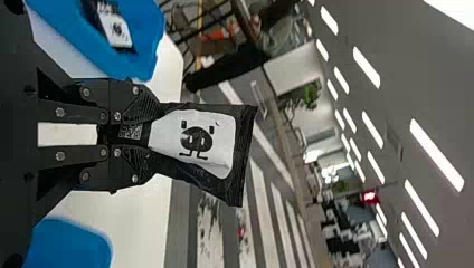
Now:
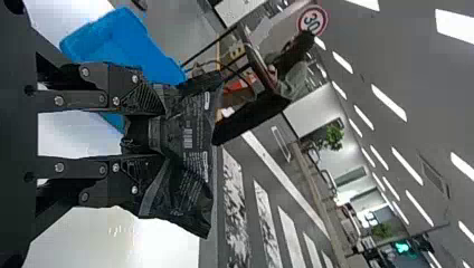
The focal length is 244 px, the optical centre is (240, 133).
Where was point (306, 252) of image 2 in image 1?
[272, 200]
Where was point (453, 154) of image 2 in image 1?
[413, 121]
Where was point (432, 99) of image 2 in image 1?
[405, 68]
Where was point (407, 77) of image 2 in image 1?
[387, 43]
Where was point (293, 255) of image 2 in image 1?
[259, 203]
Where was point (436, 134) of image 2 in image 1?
[403, 102]
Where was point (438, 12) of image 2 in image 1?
out of view
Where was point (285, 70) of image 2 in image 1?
[270, 23]
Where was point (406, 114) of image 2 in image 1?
[380, 80]
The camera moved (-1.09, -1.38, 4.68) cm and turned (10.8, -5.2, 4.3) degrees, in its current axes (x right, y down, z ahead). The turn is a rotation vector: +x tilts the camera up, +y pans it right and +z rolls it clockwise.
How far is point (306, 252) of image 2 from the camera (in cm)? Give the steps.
Match in image 1: (272, 200)
Lens distortion: small
Corrected for the turn = (272, 200) rotated by (-10.8, 5.2, -4.3) degrees = (305, 251)
Shift in x = 305 - 306 = -1 px, too small to triangulate
Depth by eye ≈ 373.7 cm
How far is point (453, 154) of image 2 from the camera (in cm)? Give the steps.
Match in image 1: (413, 121)
Lens distortion: small
Corrected for the turn = (413, 121) rotated by (-10.8, 5.2, -4.3) degrees = (450, 153)
Shift in x = 450 - 453 = -3 px, too small to triangulate
Depth by eye ≈ 363.3 cm
